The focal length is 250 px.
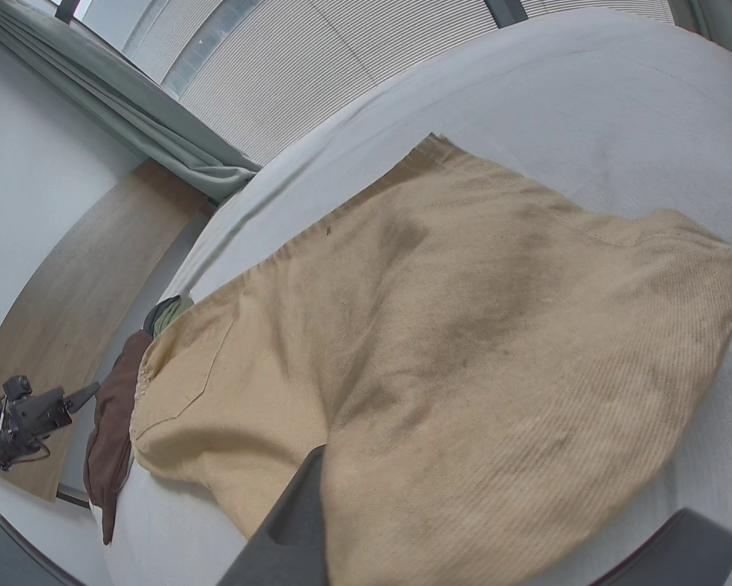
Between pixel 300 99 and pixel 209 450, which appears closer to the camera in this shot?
pixel 209 450

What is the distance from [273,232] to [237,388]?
249mm

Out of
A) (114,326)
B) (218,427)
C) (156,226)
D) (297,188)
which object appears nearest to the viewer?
(218,427)

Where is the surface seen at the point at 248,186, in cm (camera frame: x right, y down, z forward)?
(-50.0, -47.6, 98.9)

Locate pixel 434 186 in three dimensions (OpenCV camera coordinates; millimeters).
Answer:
(57, -87, 199)

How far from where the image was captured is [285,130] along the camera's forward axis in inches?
39.38

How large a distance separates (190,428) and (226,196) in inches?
49.94

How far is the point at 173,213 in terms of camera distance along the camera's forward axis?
0.97 m

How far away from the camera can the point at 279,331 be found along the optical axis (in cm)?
21.0

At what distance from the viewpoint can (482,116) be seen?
0.23m

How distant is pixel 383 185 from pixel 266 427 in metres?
0.24

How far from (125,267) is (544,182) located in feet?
3.95

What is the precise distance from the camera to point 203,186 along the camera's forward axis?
1.03 meters

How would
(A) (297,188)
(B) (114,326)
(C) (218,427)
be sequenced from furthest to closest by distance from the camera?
1. (B) (114,326)
2. (A) (297,188)
3. (C) (218,427)

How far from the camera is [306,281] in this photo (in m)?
0.23

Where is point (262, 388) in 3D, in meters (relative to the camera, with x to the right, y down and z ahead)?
(-0.078, 0.072, 0.172)

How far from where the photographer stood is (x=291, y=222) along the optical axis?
0.34 m

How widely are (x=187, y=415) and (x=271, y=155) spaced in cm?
122.5

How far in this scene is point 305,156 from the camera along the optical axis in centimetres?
60.1

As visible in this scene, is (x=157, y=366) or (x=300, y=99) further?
(x=300, y=99)

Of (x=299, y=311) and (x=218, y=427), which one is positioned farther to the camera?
(x=299, y=311)

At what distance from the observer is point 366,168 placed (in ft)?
0.97

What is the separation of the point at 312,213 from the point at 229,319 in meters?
0.17
